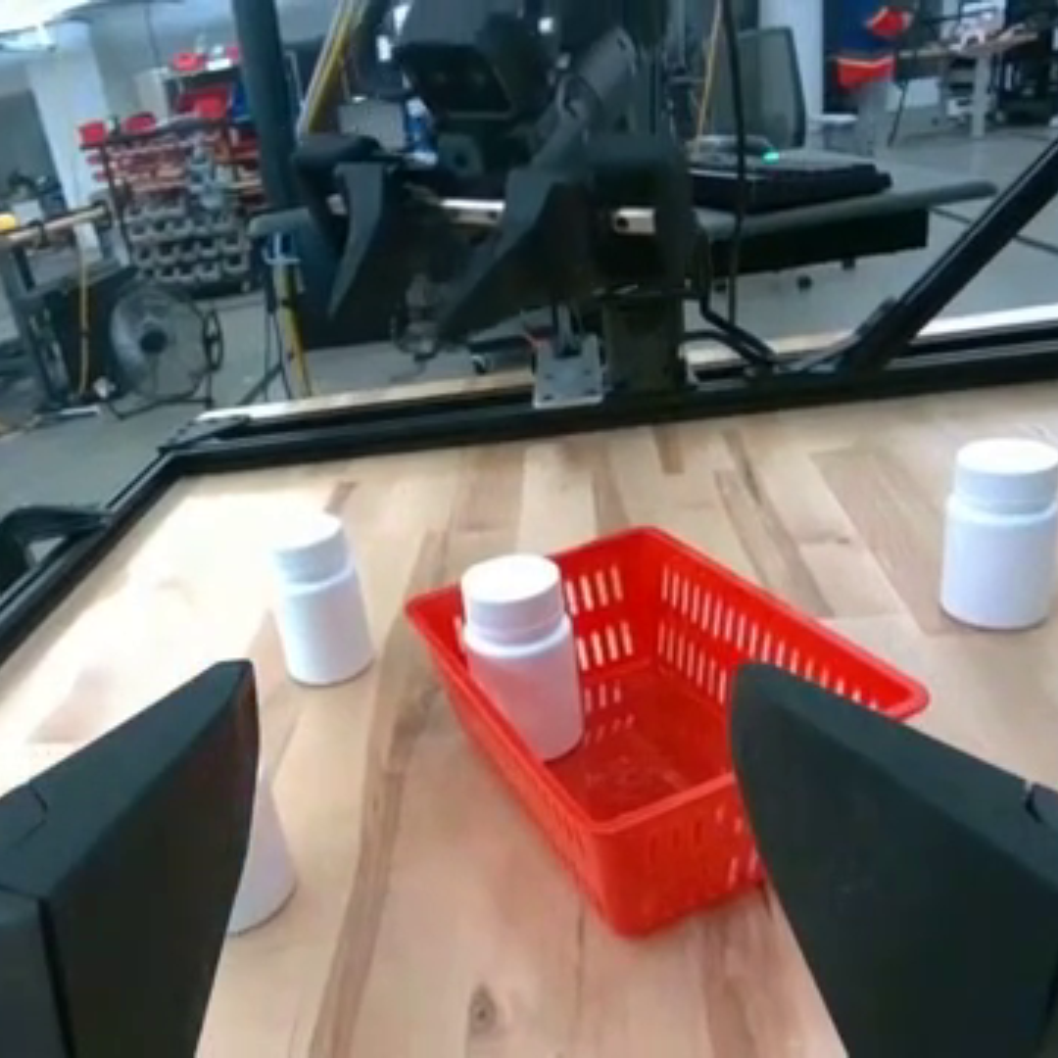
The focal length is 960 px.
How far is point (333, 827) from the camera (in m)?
0.348
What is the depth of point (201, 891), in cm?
8.5
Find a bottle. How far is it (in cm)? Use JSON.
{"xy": [1006, 480], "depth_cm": 36.1}
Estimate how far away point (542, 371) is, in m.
0.731
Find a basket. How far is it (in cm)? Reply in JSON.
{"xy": [659, 862], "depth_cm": 25.7}
